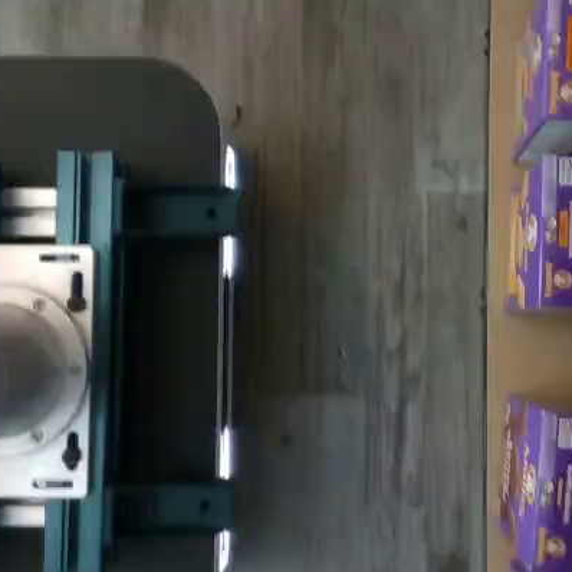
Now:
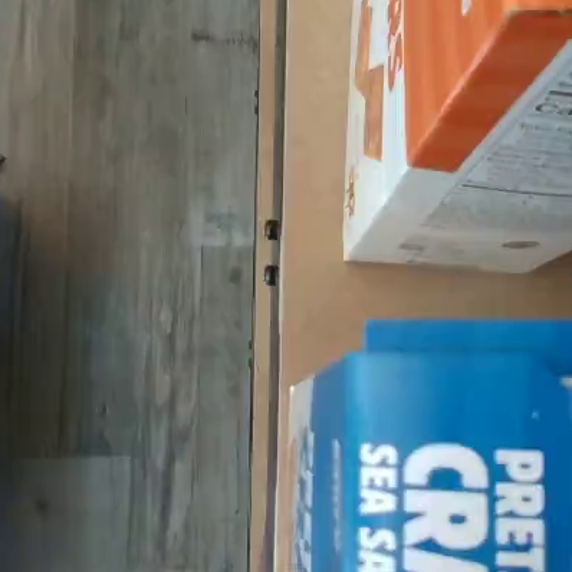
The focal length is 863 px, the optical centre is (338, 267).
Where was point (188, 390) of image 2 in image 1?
[419, 335]
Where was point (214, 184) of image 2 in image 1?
[441, 130]
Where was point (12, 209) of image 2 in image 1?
[249, 159]
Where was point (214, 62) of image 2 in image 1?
[440, 3]
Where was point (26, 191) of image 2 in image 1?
[261, 141]
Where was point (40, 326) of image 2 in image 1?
[278, 272]
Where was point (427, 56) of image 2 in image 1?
out of view
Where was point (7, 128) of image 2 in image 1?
[242, 79]
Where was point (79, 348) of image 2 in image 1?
[314, 293]
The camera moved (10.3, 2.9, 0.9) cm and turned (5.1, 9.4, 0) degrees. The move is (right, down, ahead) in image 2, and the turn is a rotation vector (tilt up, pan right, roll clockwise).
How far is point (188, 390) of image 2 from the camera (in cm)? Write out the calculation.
Same point in image 1: (419, 335)
Lens distortion: small
Corrected for the turn = (419, 335) rotated by (-5.1, -9.4, 0) degrees = (277, 413)
Parallax in x = 277 − 188 = 89 px
Pixels from centre = 277 − 338 = -61 px
Depth = (focal length × move right − pixels from centre × move ahead) / parallax = (863 × 10.3 − (-61) × 0.9) / 89 = (8888.9 − (-54.9)) / 89 = 8943.8 / 89 = 100.5 cm
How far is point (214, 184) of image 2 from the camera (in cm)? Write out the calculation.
Same point in image 1: (441, 130)
Lens distortion: small
Corrected for the turn = (441, 130) rotated by (-5.1, -9.4, 0) degrees = (298, 209)
Parallax in x = 298 − 214 = 84 px
Pixels from centre = 298 − 338 = -40 px
Depth = (focal length × move right − pixels from centre × move ahead) / parallax = (863 × 10.3 − (-40) × 0.9) / 84 = (8888.9 − (-36)) / 84 = 8924.9 / 84 = 106.2 cm
